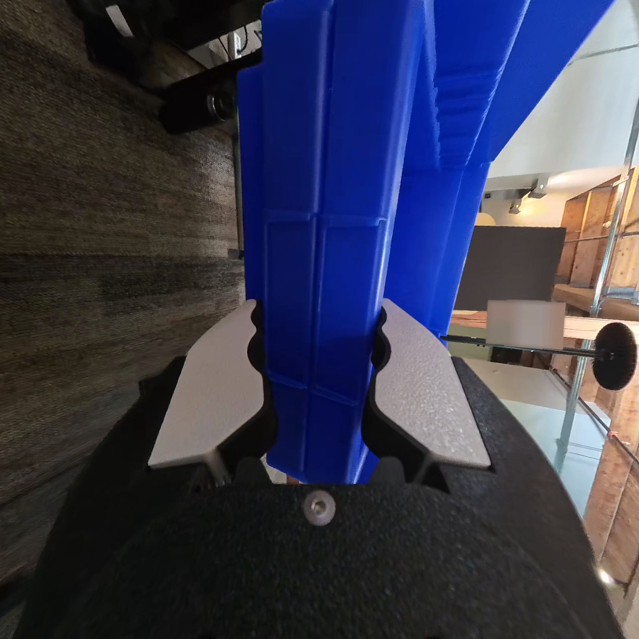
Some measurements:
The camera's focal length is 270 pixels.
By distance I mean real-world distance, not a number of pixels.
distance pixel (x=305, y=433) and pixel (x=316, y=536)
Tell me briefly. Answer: distance from pixel (x=305, y=433) to pixel (x=316, y=536) is roughly 3.7 in
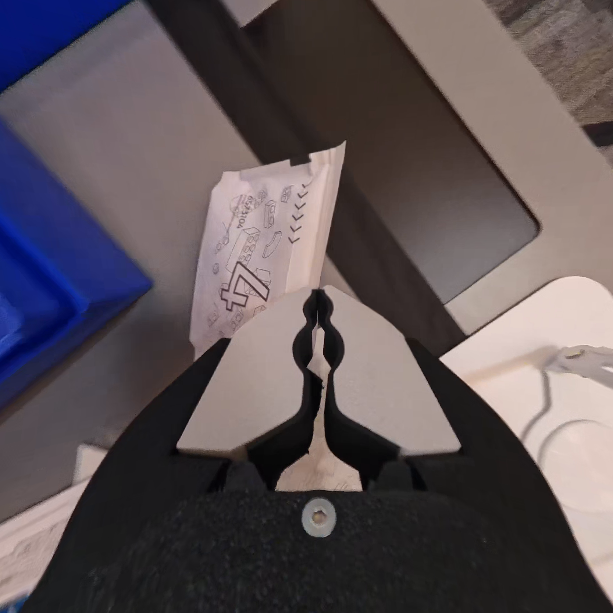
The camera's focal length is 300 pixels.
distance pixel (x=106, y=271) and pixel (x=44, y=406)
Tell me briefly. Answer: distance from pixel (x=106, y=271) to pixel (x=44, y=406) is roughly 5.3 in
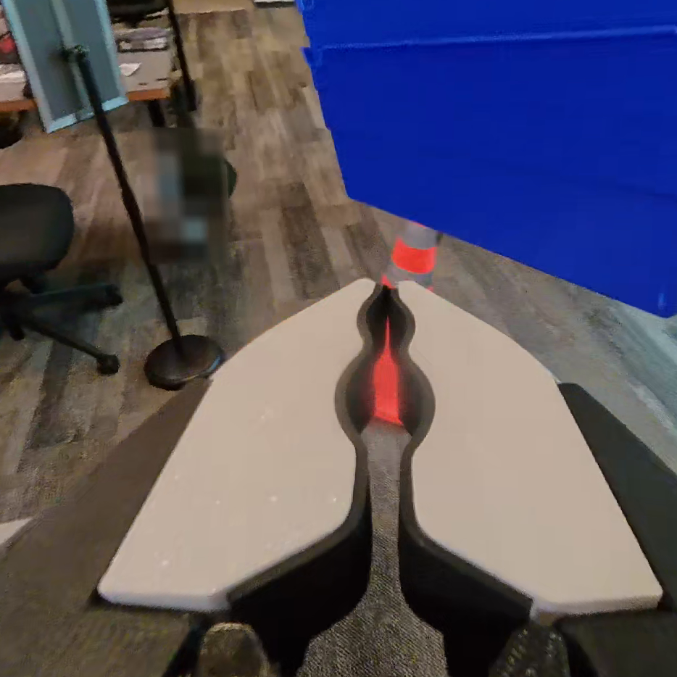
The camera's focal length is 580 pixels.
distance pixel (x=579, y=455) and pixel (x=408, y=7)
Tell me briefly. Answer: distance from pixel (x=579, y=455) to pixel (x=408, y=7) is roughly 9.7 in
